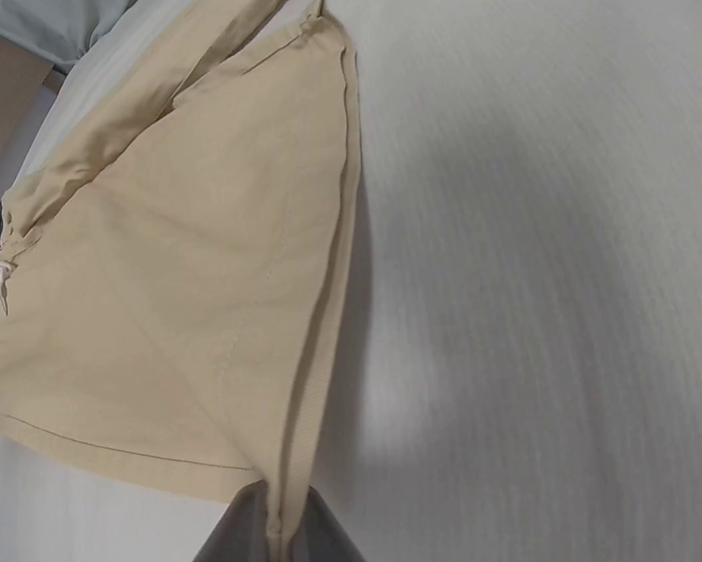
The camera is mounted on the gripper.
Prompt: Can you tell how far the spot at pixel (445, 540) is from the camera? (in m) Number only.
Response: 0.074

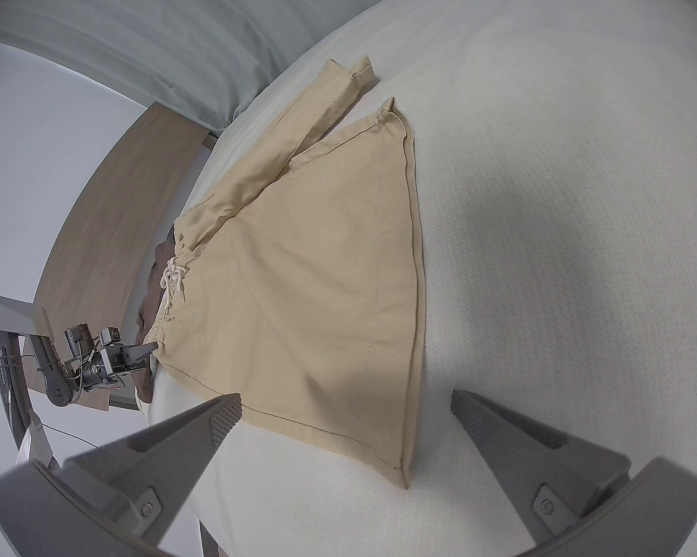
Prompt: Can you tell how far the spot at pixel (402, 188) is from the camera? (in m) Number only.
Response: 0.133

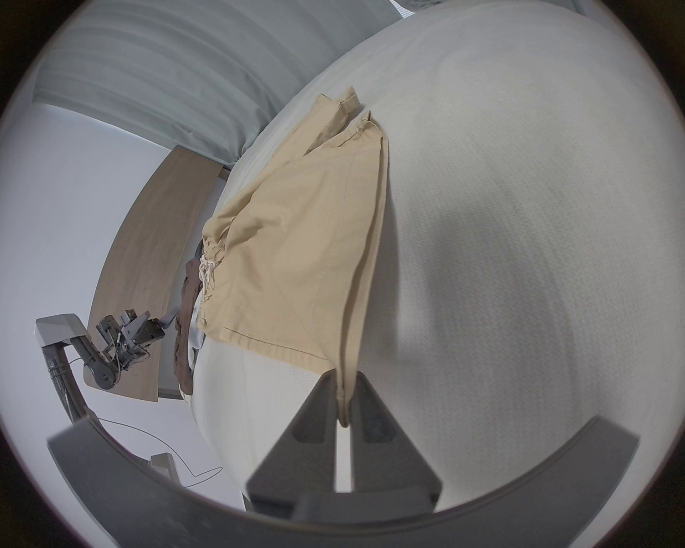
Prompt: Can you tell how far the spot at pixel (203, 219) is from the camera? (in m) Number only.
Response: 0.931

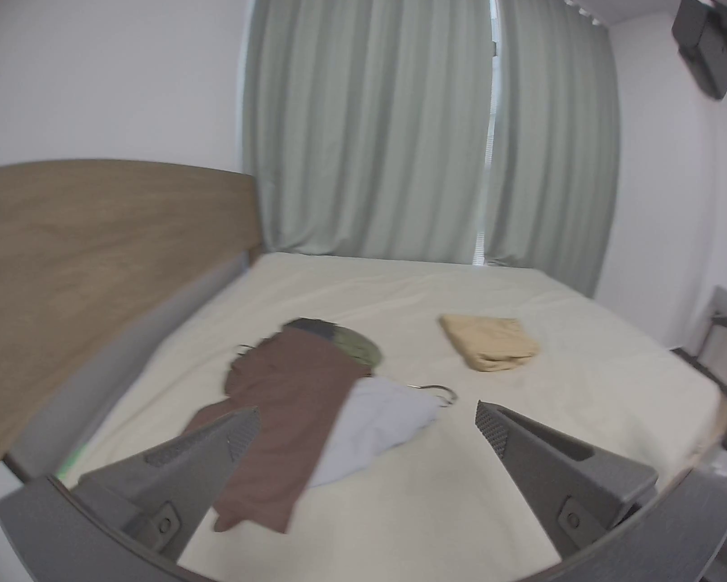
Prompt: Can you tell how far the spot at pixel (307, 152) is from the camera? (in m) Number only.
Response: 1.220

